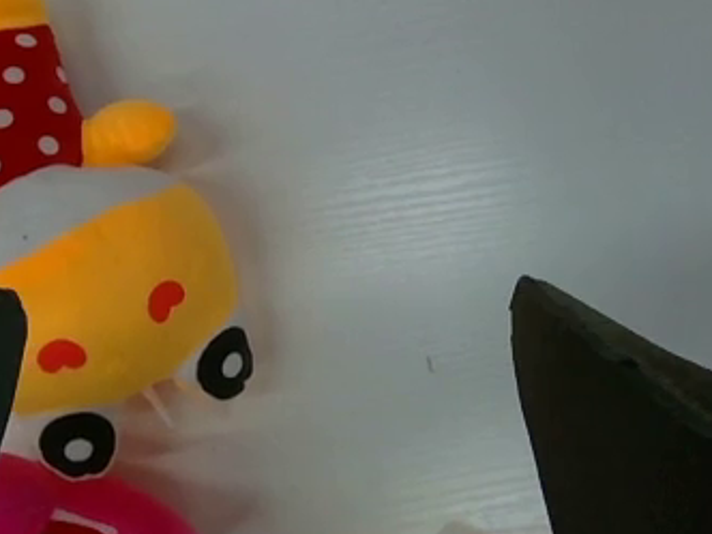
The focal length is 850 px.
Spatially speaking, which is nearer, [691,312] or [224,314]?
[224,314]

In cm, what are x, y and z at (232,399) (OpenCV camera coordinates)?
(-5.4, 5.7, 37.0)

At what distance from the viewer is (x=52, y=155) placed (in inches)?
12.20

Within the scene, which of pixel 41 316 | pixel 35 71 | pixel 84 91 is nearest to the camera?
pixel 41 316

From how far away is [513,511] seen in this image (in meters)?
0.372

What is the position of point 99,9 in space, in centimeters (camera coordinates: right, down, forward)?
(-11.7, -11.7, 37.1)

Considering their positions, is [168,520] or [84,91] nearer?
[168,520]

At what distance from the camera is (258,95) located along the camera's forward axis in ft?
1.221

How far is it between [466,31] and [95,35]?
167 millimetres

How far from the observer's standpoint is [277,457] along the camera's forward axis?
1.214 ft

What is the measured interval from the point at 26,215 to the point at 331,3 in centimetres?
16.9

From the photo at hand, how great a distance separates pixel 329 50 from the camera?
0.373 metres

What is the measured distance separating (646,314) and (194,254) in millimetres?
196

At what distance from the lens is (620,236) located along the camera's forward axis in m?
0.375

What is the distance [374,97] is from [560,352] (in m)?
0.264

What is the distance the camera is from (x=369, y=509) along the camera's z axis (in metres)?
0.371

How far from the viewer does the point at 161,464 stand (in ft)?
1.210

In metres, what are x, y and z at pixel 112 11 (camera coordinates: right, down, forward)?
(-0.111, -0.116, 0.371)

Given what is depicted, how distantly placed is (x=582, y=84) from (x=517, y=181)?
2.04 inches

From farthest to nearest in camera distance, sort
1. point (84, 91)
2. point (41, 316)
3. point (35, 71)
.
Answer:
point (84, 91)
point (35, 71)
point (41, 316)

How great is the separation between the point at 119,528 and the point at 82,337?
0.262 feet

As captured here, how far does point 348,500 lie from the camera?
371 millimetres

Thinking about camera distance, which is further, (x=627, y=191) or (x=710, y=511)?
(x=627, y=191)
